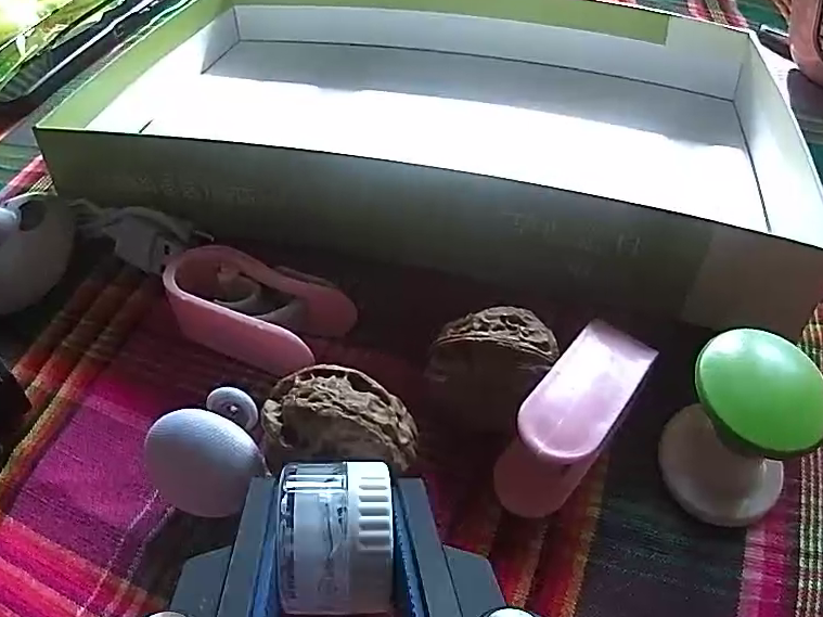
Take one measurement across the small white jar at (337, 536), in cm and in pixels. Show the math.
Physical span ≈ 2.6 cm
Edge pixels: (337, 462), (337, 615)
Span in pixels = 615 − 462 = 153 px
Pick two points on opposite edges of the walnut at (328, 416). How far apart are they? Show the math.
Physical span ≈ 3.1 cm
Edge pixels: (260, 413), (414, 422)
Span in pixels = √((414 − 260)² + (422 − 413)²) = 154 px
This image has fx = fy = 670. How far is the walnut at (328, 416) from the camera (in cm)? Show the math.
Depth = focal length × physical span / span in pixels = 670 × 3.1 / 154 = 13.5 cm
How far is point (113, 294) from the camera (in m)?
0.20
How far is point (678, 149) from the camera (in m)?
0.22
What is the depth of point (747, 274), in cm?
14.4
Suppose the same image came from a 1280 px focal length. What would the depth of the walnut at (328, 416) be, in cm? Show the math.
Depth = focal length × physical span / span in pixels = 1280 × 3.1 / 154 = 25.8 cm
